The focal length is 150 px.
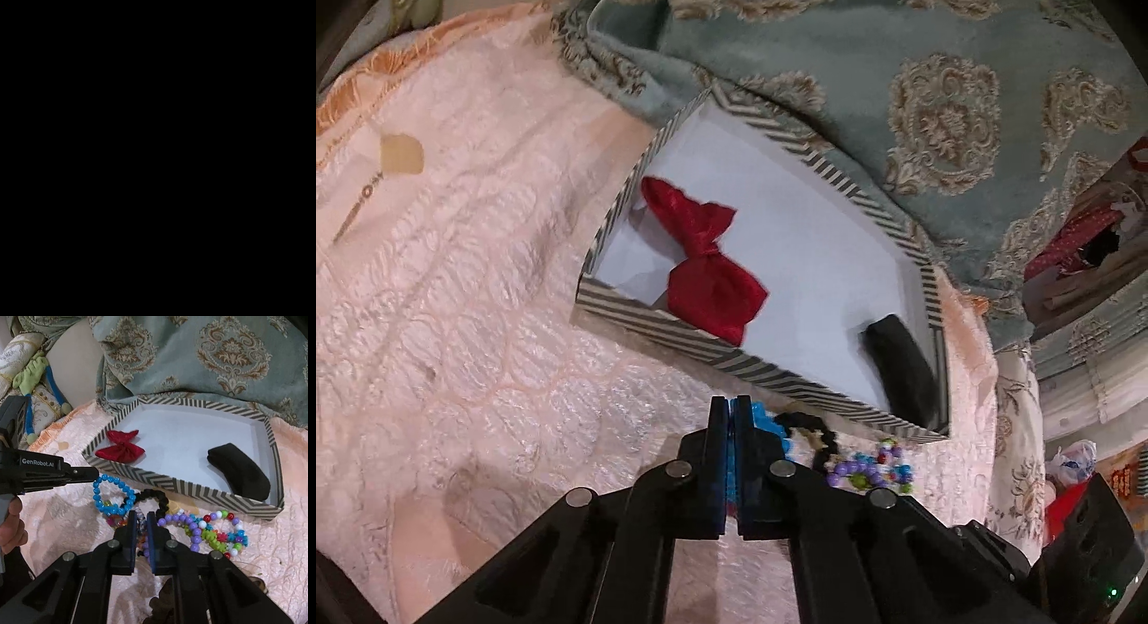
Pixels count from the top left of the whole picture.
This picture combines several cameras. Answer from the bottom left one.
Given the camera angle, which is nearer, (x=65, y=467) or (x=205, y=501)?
(x=65, y=467)

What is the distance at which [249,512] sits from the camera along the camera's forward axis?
0.15 m

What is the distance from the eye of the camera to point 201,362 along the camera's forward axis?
0.918 feet

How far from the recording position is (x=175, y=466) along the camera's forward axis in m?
0.23

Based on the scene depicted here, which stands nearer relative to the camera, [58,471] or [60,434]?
[58,471]

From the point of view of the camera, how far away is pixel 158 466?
235mm

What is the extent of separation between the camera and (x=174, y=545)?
0.07 metres

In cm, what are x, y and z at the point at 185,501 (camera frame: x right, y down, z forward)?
(4.1, 4.1, 18.5)

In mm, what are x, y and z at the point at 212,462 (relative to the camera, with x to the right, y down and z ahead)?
(88, -12, 205)

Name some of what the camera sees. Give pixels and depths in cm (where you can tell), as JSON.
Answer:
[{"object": "purple bead string", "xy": [183, 522]}, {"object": "blue bead bracelet", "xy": [113, 496]}, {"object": "striped tray", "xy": [183, 481], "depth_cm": 16.5}, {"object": "pale braided bracelet", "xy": [140, 521]}, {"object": "black pouch", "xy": [238, 470], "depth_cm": 16.8}, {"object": "red bow", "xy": [122, 450], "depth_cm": 24.1}]

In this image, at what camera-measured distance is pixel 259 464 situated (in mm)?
199

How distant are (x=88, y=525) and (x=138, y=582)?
0.11 metres

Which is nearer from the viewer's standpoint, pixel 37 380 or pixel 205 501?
pixel 205 501

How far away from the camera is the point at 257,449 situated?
0.718 ft

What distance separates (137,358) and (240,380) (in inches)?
12.08

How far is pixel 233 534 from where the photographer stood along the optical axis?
135 mm

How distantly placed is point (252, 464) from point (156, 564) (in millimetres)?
172
